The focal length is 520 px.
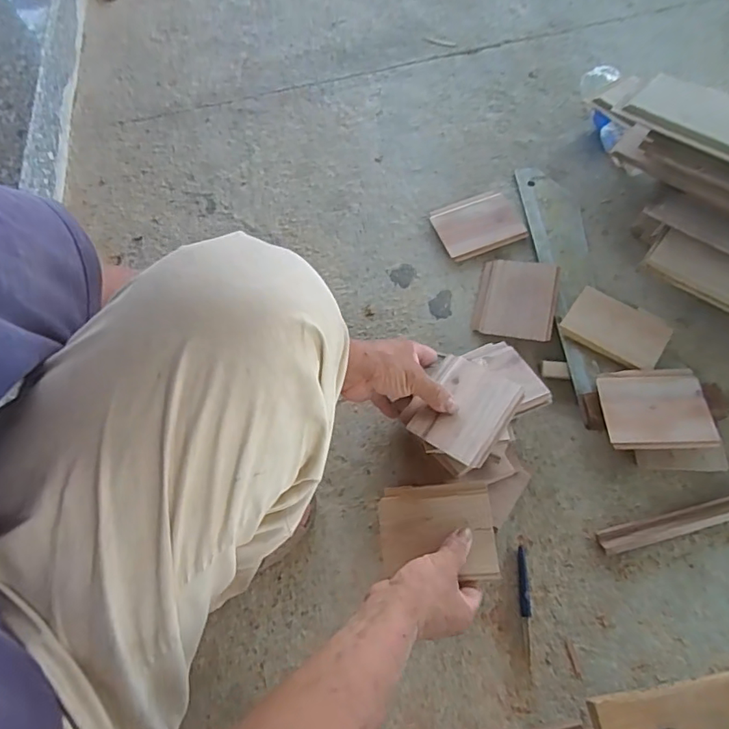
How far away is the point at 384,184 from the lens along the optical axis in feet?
2.774

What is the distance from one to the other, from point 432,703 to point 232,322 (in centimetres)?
48.8

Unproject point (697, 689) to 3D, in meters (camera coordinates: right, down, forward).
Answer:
(0.291, 0.283, 0.457)

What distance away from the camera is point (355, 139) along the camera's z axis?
89.6 cm

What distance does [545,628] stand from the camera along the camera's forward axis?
0.563 metres

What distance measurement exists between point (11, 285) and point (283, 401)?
164mm

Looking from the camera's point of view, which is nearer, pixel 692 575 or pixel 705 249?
pixel 692 575

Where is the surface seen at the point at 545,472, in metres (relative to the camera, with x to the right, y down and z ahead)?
(0.220, 0.131, 0.636)

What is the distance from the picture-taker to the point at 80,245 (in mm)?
350

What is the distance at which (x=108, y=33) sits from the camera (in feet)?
3.494

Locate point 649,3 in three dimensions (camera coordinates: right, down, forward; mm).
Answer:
(546, -692, 1003)

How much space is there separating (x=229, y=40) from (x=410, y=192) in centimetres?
53.3

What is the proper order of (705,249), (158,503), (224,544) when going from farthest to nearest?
(705,249) → (224,544) → (158,503)

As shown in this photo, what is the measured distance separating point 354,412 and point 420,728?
1.141 feet

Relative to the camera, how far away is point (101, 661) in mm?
303

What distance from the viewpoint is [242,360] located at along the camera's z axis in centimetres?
25.1

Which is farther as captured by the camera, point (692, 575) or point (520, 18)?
point (520, 18)

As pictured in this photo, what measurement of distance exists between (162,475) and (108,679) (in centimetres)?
14.8

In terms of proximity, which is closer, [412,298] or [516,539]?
[516,539]

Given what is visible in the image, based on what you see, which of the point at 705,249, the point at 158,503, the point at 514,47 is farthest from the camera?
the point at 514,47

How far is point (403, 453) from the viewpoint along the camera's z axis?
64.6 centimetres

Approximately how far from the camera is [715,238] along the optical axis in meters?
0.673

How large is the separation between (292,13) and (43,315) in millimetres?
1003
